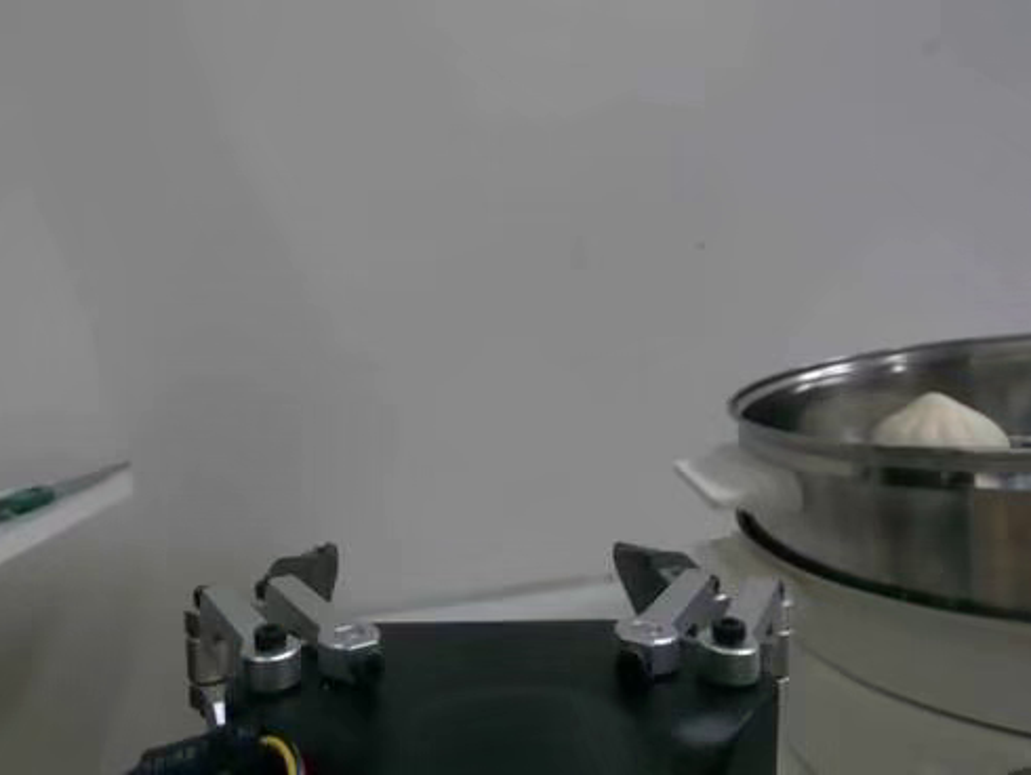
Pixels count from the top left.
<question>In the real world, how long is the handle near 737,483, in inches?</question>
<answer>approximately 2.8 in</answer>
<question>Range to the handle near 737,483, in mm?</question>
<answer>approximately 369 mm</answer>
